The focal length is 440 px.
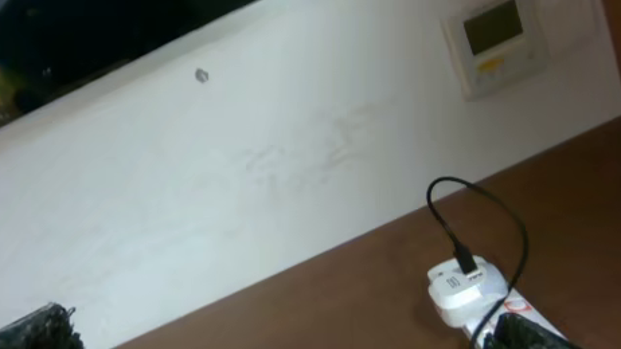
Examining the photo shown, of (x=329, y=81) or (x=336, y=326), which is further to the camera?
(x=329, y=81)

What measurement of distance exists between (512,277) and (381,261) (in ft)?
0.59

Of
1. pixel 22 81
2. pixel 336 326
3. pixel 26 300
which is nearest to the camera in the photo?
pixel 336 326

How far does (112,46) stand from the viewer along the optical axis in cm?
60.7

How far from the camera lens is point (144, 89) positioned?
595mm

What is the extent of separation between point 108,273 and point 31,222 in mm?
136

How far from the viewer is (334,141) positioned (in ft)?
2.18

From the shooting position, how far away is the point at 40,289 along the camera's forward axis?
658 mm

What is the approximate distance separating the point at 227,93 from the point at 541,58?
468mm

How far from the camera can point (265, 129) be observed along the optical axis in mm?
640

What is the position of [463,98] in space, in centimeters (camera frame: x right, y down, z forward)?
(23.1, -11.6, 67.5)

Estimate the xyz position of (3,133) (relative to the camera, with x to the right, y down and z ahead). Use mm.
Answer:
(-438, -59, 592)

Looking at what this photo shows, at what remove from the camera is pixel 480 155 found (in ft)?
2.33

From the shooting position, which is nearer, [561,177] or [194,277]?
[561,177]

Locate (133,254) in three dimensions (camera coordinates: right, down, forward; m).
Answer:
(-0.276, 0.125, 0.665)

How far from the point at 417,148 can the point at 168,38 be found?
1.337 ft

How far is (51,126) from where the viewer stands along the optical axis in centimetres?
59.2

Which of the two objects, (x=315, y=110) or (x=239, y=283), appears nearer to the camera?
(x=315, y=110)

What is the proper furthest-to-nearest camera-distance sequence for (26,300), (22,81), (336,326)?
1. (26,300)
2. (22,81)
3. (336,326)

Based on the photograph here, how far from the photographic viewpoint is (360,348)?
1.623ft

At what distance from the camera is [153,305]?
0.70 meters

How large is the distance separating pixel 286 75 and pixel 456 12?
258 millimetres

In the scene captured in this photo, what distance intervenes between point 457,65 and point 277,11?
273 mm
